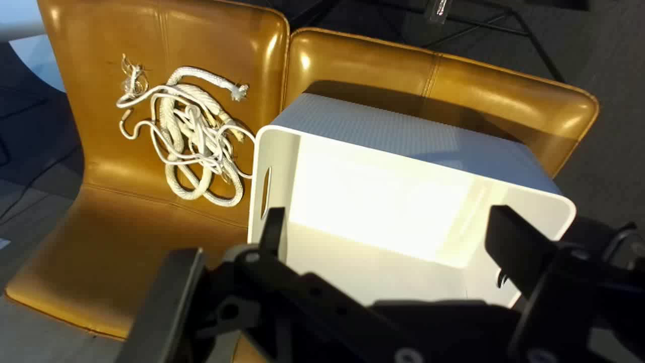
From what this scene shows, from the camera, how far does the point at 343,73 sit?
55.6 centimetres

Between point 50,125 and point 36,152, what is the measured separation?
8.28 inches

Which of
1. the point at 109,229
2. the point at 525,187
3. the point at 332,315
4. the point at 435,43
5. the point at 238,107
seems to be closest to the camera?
the point at 332,315

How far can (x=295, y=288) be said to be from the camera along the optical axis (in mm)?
96

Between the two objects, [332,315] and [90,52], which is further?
[90,52]

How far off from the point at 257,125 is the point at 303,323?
57.3 centimetres

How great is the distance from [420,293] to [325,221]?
214 millimetres

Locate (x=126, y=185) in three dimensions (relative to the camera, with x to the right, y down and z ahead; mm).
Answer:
(-414, 8, 784)

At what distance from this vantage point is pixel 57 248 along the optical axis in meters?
0.693

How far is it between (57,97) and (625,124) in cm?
219.6

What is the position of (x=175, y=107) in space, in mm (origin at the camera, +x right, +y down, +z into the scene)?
(-262, -134, 659)

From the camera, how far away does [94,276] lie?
2.188 ft

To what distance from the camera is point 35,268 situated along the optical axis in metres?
0.660

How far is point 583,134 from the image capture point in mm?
519

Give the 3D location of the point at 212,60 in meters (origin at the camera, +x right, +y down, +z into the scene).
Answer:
(-0.177, -0.196, 0.598)

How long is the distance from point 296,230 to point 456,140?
13.71 inches

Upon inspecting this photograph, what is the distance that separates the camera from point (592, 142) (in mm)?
1241

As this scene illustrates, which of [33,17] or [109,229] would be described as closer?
[109,229]

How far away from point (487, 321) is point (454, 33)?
123.7 centimetres

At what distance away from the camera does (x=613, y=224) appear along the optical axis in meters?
1.363

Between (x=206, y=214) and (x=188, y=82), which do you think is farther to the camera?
(x=206, y=214)

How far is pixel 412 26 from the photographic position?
1.177m

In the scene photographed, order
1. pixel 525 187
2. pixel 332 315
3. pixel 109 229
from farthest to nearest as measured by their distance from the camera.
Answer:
pixel 109 229, pixel 525 187, pixel 332 315
